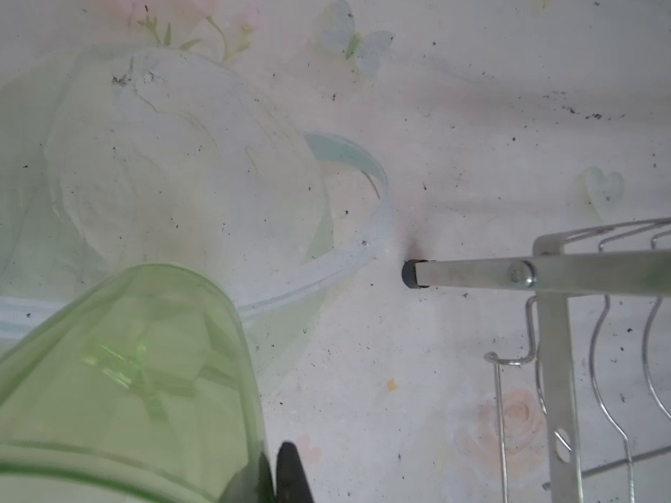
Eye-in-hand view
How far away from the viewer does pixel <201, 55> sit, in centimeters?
The camera is 18.7 cm from pixel <201, 55>.
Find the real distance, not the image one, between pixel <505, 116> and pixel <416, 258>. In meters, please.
Straight line: 0.107 m.
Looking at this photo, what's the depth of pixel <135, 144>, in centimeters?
Approximately 17.2 cm.
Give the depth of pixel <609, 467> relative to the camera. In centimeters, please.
Around 27.7 cm.
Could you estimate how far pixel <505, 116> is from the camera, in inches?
Looks like 10.2 in.
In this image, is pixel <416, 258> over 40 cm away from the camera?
No.
